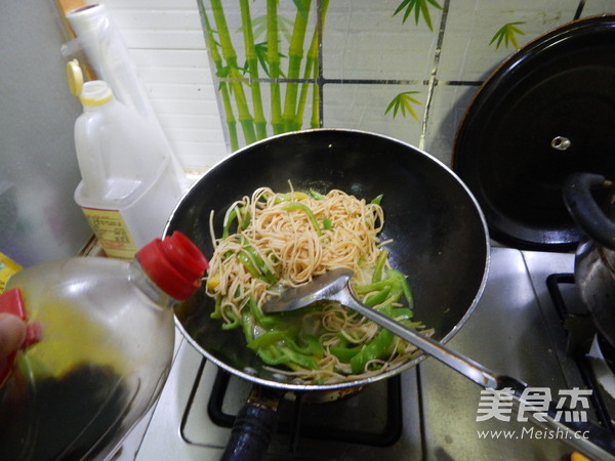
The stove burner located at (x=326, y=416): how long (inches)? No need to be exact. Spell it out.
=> seven inches
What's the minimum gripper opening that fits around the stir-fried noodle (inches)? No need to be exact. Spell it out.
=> eight inches
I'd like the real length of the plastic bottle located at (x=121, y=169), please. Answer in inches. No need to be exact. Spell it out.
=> nine inches
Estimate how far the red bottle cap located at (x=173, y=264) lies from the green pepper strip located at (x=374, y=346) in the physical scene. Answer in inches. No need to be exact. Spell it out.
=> nine inches
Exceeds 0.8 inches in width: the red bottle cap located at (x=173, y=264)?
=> yes
